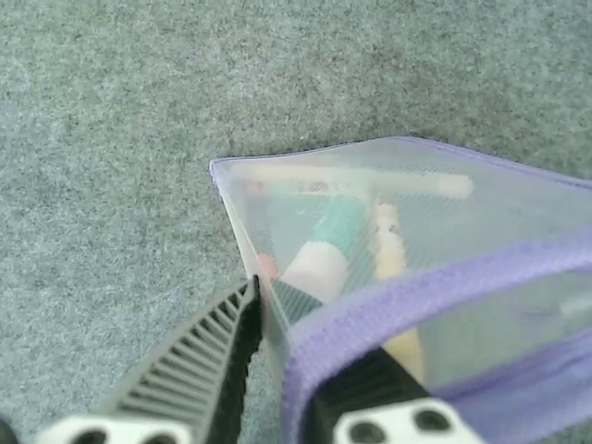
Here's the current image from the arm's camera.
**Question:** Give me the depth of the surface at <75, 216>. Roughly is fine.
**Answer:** From the lens, the surface at <75, 216> is about 256 millimeters away.

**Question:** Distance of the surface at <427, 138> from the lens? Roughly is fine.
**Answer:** In camera coordinates, the surface at <427, 138> has a depth of 279 millimeters.

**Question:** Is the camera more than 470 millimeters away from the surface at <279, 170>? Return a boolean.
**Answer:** false

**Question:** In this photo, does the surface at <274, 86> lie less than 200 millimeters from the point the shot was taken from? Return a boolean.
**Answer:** false

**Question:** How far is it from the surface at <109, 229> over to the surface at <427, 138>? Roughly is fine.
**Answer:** The actual distance between the surface at <109, 229> and the surface at <427, 138> is close to 211 millimeters.

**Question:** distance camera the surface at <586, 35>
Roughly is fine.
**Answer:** The surface at <586, 35> appears at a camera distance of 277 millimeters.

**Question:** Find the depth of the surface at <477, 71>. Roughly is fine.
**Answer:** The surface at <477, 71> lies at roughly 279 millimeters from the camera.

